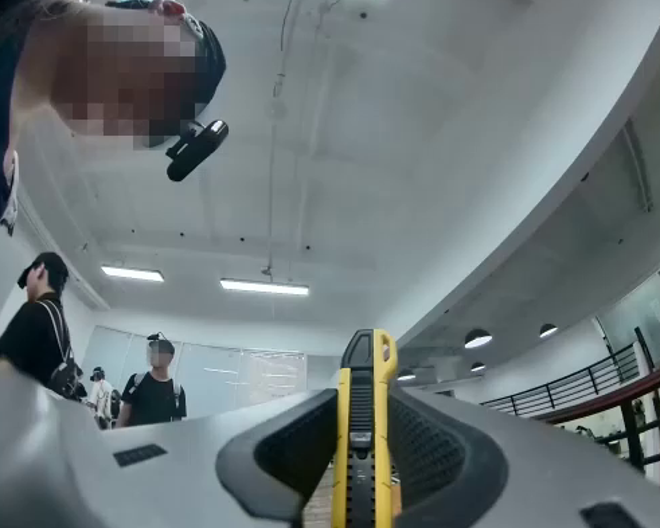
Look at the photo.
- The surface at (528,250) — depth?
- Looks like 3.3 metres.
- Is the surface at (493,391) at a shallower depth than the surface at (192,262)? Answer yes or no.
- no
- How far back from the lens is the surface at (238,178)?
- 2.9 metres, roughly.
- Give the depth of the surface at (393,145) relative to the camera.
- It's roughly 2.4 metres from the lens.
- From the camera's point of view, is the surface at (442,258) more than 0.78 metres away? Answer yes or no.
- yes
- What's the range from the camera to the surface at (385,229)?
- About 3.4 metres.
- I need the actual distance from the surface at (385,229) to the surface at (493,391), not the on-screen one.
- My estimate is 9.1 metres.
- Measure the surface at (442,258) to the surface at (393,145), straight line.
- Roughly 1.6 metres in a straight line.
